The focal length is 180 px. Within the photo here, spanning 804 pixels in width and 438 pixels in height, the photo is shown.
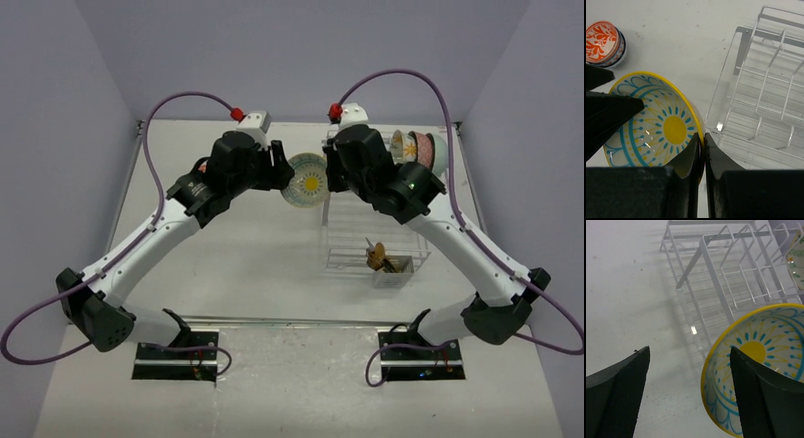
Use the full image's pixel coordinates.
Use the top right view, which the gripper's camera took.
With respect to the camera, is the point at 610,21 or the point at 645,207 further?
the point at 610,21

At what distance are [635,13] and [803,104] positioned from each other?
56.3 cm

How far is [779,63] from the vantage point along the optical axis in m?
0.484

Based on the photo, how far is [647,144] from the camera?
0.200 metres

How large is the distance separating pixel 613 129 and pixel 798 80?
476 millimetres

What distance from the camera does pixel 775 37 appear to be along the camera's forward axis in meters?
0.252

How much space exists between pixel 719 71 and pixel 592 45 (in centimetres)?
35.6

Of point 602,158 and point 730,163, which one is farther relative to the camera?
point 602,158

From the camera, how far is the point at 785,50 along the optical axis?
1.600 ft

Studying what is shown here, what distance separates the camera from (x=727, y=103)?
0.480 meters

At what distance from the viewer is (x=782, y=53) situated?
19.17 inches

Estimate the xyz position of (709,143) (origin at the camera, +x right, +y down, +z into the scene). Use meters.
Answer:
(0.009, 0.022, 0.117)

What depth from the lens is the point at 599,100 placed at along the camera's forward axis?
0.149 metres

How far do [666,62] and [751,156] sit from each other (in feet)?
1.143

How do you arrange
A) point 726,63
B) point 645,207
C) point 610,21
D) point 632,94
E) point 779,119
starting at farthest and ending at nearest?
point 610,21, point 726,63, point 779,119, point 632,94, point 645,207

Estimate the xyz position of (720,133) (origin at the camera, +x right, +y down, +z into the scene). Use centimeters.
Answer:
(6.7, 6.4, 46.6)

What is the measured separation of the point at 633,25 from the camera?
55.7 cm
